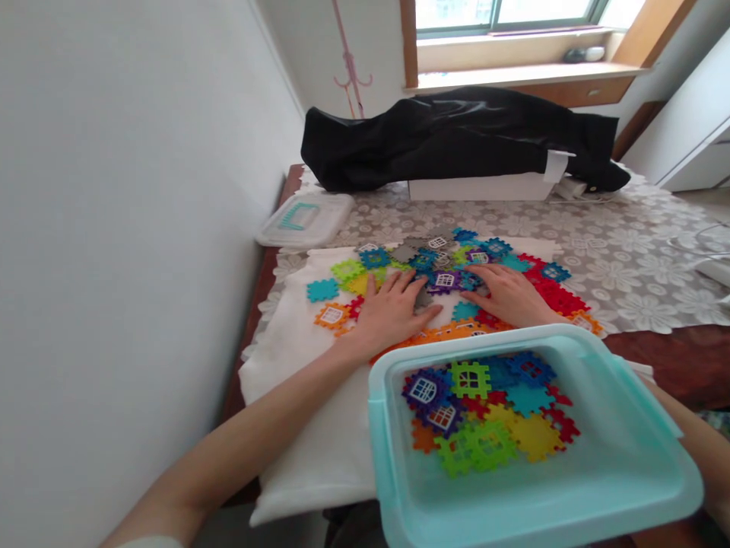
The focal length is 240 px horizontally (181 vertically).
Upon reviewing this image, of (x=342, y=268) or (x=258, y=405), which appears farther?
(x=342, y=268)

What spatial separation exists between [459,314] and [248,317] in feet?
1.215

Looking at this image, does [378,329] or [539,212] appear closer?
[378,329]

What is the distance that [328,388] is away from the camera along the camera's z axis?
1.015ft

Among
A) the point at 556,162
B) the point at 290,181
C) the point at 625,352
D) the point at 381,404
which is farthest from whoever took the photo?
the point at 290,181

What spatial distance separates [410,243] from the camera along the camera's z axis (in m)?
0.482

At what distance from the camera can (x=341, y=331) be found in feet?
1.289

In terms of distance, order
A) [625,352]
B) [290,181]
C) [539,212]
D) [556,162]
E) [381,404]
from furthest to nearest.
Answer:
[290,181]
[539,212]
[556,162]
[625,352]
[381,404]

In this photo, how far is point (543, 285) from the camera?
1.182 ft

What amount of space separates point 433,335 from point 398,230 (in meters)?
0.322

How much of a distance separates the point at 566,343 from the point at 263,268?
0.550 meters

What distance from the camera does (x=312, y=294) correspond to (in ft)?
1.466

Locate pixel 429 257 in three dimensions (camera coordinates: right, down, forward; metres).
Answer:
(0.122, -0.041, 0.443)

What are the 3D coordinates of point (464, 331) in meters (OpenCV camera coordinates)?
(0.149, 0.116, 0.344)

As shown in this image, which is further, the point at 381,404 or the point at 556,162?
the point at 556,162

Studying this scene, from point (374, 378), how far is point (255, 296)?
0.350 metres

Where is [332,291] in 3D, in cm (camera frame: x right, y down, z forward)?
(-5.4, 4.0, 44.3)

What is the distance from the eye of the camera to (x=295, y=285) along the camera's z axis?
0.473 metres

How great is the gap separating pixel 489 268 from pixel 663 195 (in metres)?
0.627

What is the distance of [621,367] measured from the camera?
0.607ft

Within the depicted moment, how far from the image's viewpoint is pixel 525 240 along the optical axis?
0.432 metres

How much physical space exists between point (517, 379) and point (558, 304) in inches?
7.01

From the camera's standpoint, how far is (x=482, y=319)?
35.8 centimetres
